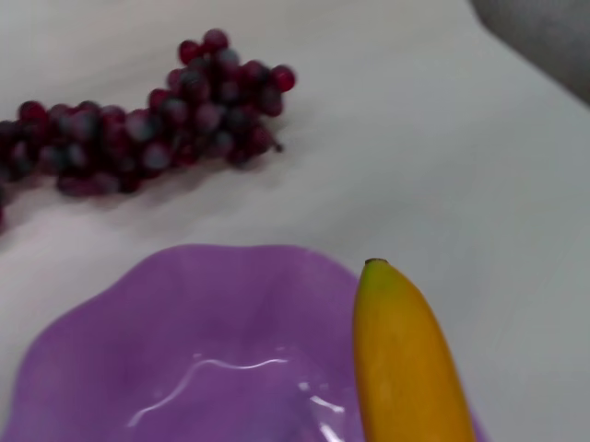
the spot at pixel (60, 181) depth value: 34.3cm
the grape at (138, 130) to the spot at pixel (253, 383) straight line: 15.5cm
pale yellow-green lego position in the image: pale yellow-green lego not visible
sensor-to-plate at (138, 351) distance: 27.9cm
